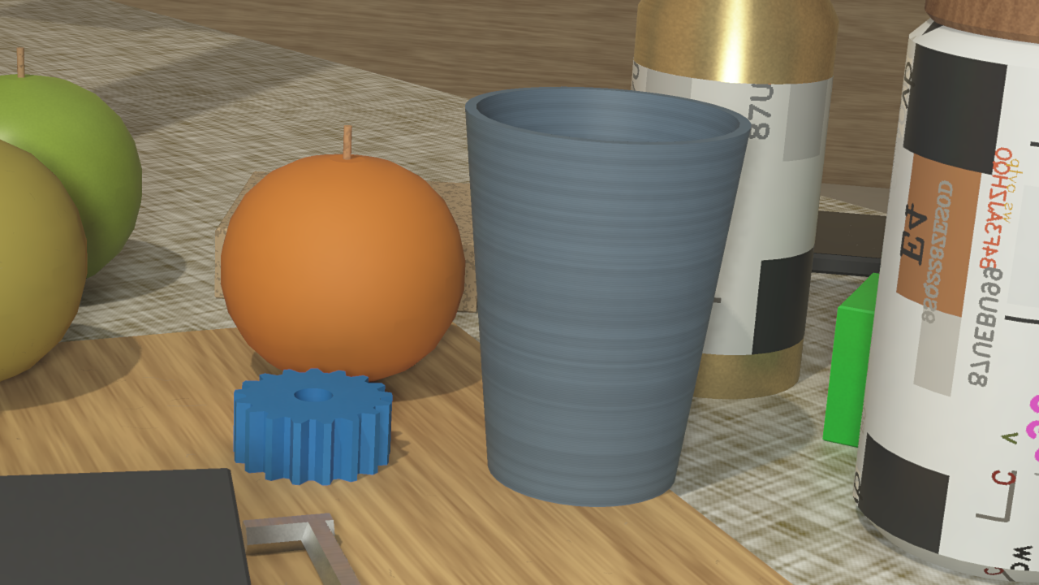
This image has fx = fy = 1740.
The z-distance from the camera to the gear at (x=312, y=426) is 46.3 cm.
The cup at (x=596, y=280) and the gear at (x=312, y=426) are 8.8 cm apart.
The picture puts the surface at (x=282, y=405) at a depth of 47.1 cm.
In the real scene, the surface at (x=282, y=405) and the surface at (x=996, y=519) are separated by 18.9 cm, point to point.
In this image, the depth of the cup at (x=596, y=280) is roughly 43.6 cm.
In camera coordinates, the surface at (x=898, y=340) has a depth of 43.9 cm.
Of the surface at (x=695, y=130) and the surface at (x=207, y=557), the more remote from the camera is the surface at (x=695, y=130).
As far as I can tell, the surface at (x=996, y=519) is 42.9 cm from the camera.
